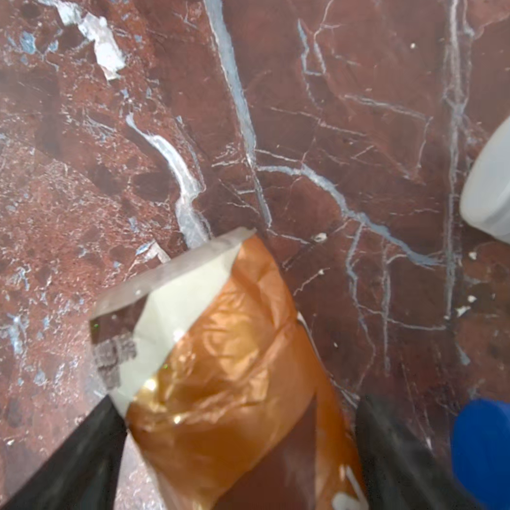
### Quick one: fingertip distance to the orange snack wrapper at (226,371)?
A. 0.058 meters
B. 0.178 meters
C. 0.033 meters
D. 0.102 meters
C

